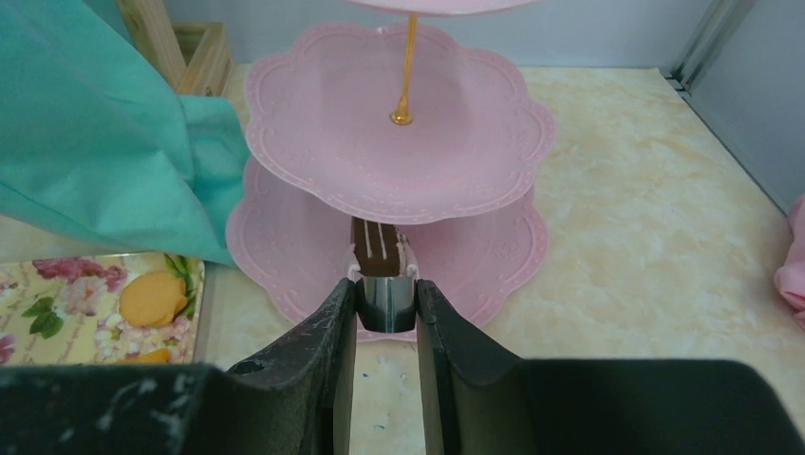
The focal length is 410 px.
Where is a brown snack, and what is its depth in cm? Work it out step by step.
Position in the image: (152, 296)
Edges: (120, 299), (186, 299)
Size in pixels = 186 - 120 = 66 px
Real size ~ 4.3 cm
Depth = focal length * real size / size in pixels = 410 * 4.3 / 66 = 26.7 cm
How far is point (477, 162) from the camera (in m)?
0.264
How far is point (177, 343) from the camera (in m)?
0.277
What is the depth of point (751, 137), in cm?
49.7
